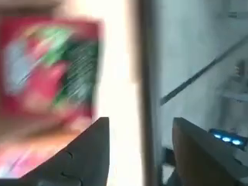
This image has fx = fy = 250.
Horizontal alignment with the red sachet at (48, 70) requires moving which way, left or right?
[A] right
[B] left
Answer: [B] left
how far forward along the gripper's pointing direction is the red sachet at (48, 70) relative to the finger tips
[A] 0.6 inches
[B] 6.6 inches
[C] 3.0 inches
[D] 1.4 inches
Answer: [D] 1.4 inches
